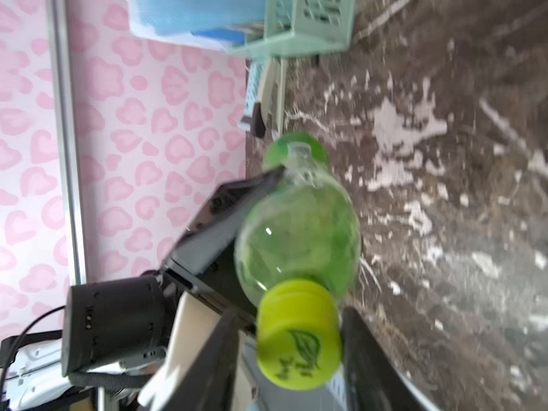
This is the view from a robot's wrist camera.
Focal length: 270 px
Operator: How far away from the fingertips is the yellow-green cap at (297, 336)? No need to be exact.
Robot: 1cm
